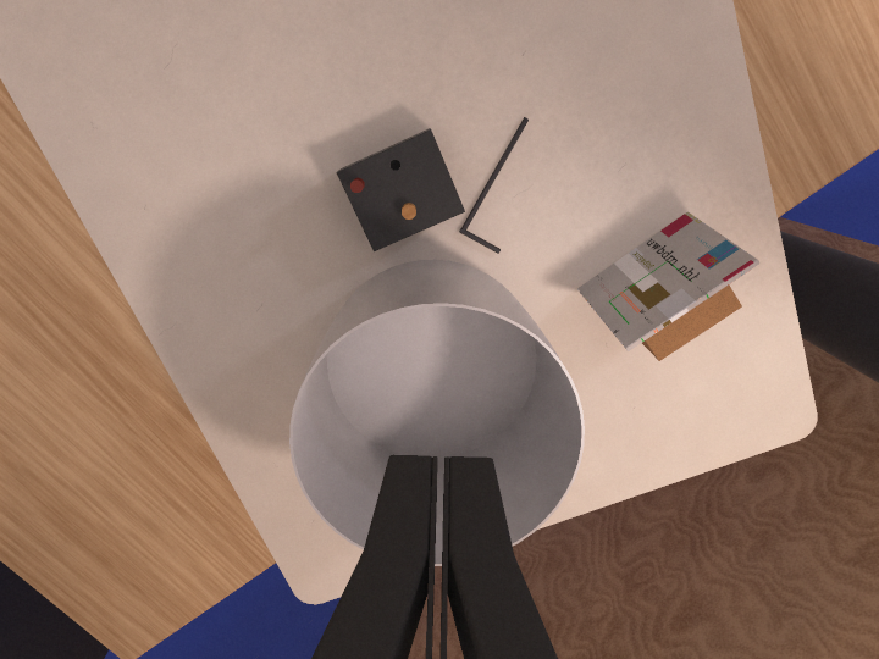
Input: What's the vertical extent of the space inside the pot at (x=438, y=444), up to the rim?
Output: around 11.4 cm
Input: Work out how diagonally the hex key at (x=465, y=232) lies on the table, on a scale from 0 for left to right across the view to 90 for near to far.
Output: around 61°
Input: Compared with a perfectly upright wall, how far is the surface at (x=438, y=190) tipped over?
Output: around 90°
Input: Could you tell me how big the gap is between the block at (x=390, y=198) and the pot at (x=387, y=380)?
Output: around 1.7 cm
